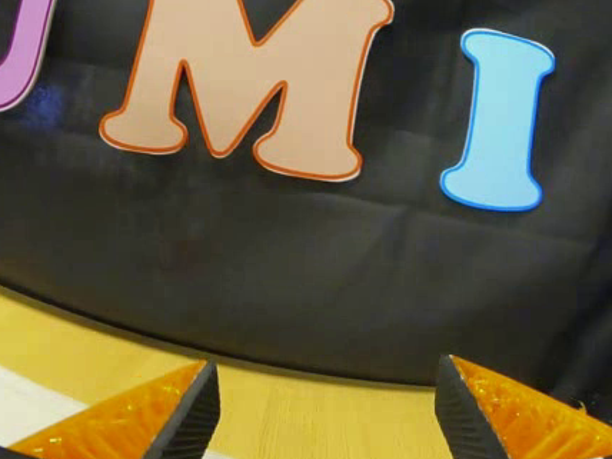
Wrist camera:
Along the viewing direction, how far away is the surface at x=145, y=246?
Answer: Around 58.1 cm
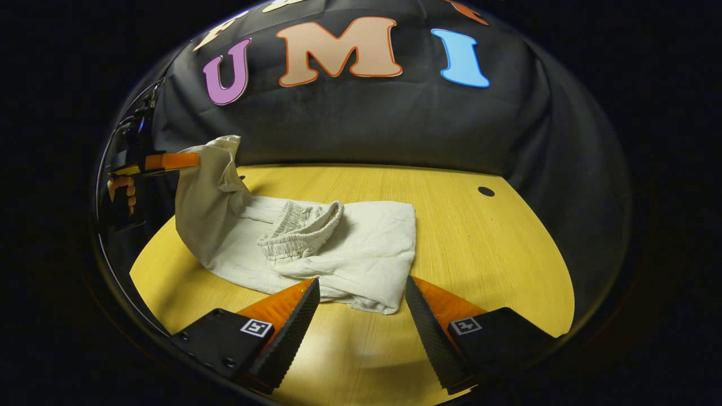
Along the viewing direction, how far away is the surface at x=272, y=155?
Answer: Around 57.4 cm
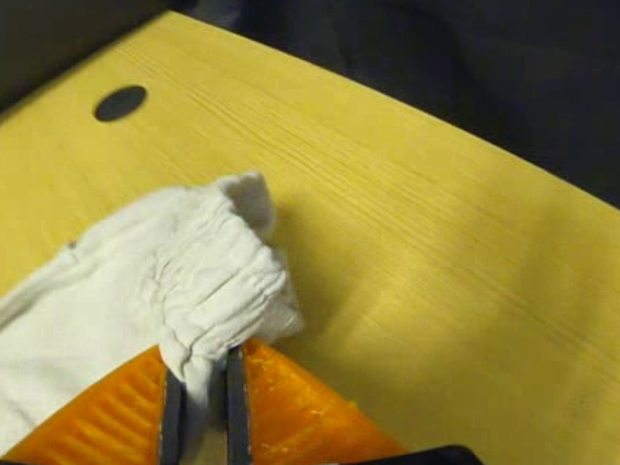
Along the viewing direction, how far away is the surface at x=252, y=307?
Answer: Around 14.3 cm
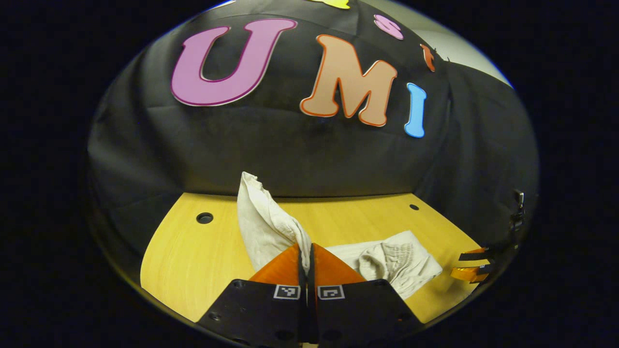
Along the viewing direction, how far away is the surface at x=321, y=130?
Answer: Around 39.8 cm
